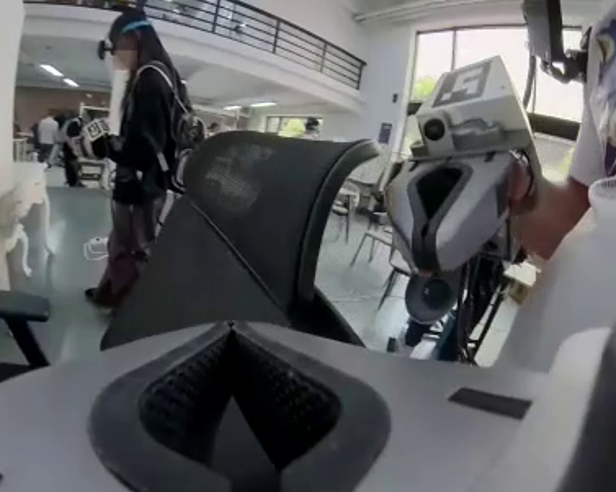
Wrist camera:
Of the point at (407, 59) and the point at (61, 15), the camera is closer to the point at (61, 15).
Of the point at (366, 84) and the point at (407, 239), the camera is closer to the point at (407, 239).
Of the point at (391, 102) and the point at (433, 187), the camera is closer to the point at (433, 187).
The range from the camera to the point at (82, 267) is 138 centimeters.
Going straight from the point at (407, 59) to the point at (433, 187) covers 665 centimeters.
